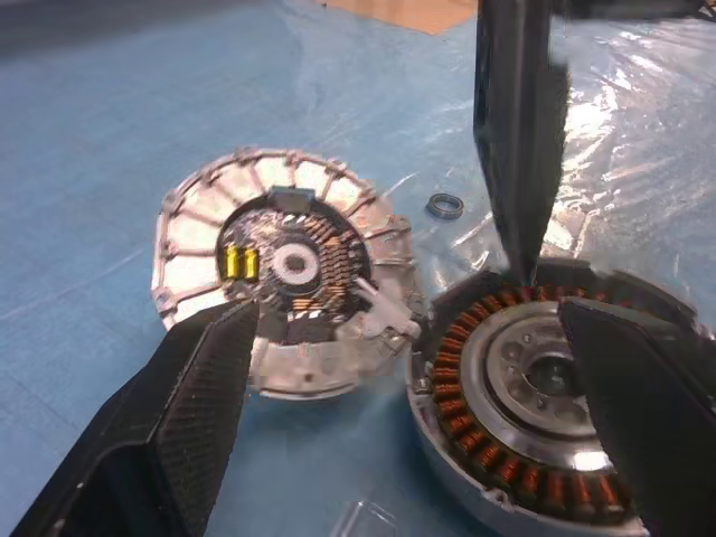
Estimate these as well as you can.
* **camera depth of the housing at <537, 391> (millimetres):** 129
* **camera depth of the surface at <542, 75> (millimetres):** 101
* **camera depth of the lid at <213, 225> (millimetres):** 139
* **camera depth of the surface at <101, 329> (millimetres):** 176
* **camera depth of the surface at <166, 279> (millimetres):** 132
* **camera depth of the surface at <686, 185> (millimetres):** 289
